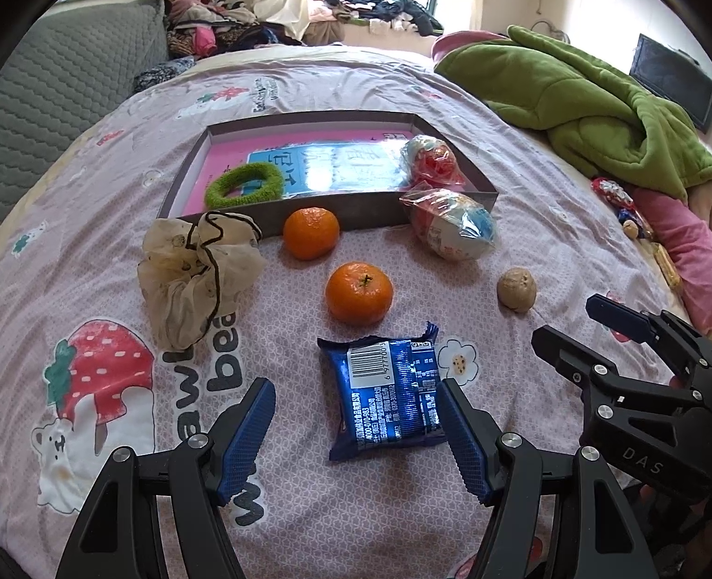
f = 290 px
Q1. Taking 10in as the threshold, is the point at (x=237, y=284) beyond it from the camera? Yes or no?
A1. no

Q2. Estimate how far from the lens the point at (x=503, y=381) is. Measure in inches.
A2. 6.3

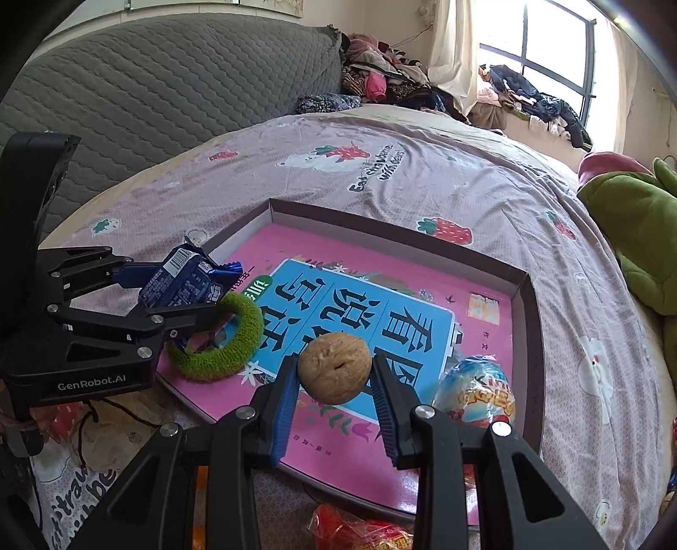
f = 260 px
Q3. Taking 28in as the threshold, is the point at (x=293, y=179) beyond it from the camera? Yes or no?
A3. no

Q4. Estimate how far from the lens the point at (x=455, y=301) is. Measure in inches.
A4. 8.5

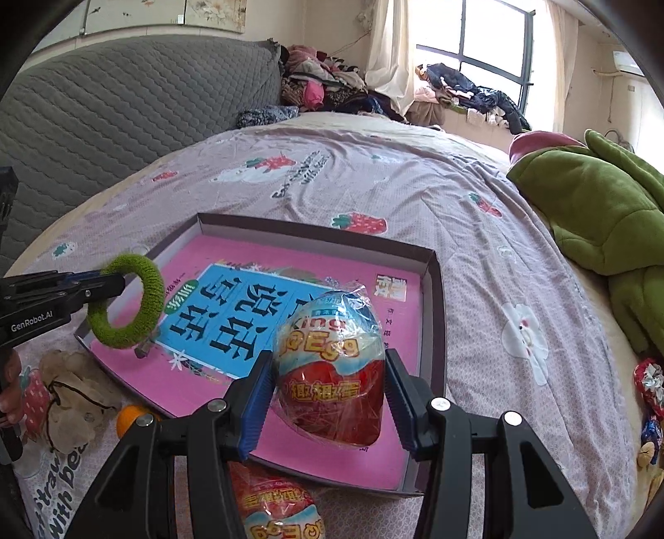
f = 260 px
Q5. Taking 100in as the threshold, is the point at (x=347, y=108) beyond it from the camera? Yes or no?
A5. no

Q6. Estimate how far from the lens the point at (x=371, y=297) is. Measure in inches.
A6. 9.2

